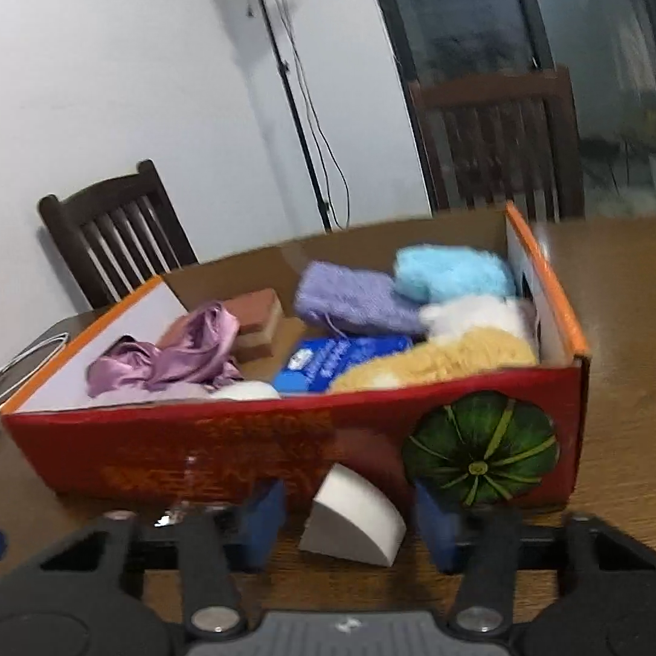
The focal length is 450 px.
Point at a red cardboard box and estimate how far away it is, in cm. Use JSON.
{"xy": [199, 451], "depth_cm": 18.5}
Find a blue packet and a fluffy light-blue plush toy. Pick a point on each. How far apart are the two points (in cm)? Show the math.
Blue packet: at (316, 361), depth ~ 26.1 cm
Fluffy light-blue plush toy: at (430, 273), depth ~ 27.7 cm
Offset across the image ~ 9.1 cm
Depth offset = 27.7 - 26.1 = 1.6 cm
Total distance = sqrt(offset across the image**2 + depth offset**2) = sqrt(9.1**2 + 1.6**2) = 9.2 cm
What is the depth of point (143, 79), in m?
0.95
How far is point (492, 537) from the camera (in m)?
0.09
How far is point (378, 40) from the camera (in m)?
1.37
